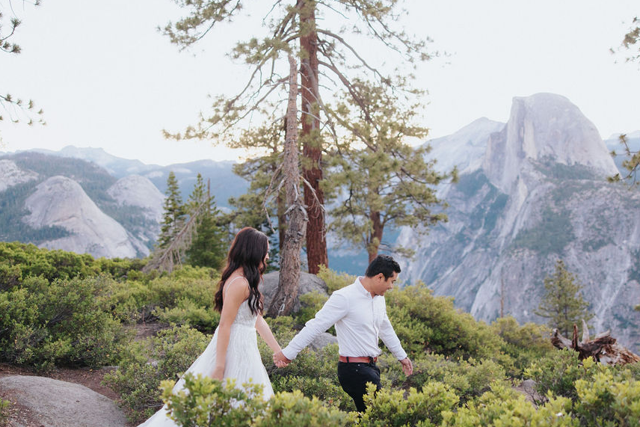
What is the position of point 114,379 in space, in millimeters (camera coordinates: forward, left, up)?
(5753, 2346, -1901)

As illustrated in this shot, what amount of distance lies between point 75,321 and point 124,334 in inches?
27.6

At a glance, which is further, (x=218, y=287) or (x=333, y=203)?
(x=333, y=203)

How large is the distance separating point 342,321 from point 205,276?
11351 mm

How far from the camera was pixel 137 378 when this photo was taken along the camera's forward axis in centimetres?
566

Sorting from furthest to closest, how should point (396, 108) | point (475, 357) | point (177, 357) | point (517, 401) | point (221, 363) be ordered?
point (396, 108)
point (475, 357)
point (177, 357)
point (221, 363)
point (517, 401)

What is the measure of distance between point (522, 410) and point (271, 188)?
912 cm

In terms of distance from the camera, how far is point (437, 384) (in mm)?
3497

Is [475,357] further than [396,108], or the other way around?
[396,108]

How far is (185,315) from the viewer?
8.90 meters

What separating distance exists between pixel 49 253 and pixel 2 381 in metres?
10.9

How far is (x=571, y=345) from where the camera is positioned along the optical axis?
10.9m

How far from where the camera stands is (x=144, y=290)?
11.3 m

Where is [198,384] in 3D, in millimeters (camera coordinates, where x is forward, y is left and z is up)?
(2643, 642, -906)

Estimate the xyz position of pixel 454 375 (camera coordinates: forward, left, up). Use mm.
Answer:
(6157, -1697, -2038)

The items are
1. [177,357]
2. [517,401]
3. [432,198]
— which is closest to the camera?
[517,401]

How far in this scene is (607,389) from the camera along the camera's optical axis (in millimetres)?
2846

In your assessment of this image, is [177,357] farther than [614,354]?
No

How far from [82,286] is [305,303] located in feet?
13.9

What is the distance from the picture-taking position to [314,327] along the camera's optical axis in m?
4.18

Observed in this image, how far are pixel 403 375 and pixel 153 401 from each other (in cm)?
304

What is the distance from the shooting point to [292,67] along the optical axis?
33.9 feet

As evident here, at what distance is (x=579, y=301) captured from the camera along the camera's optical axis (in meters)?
35.5
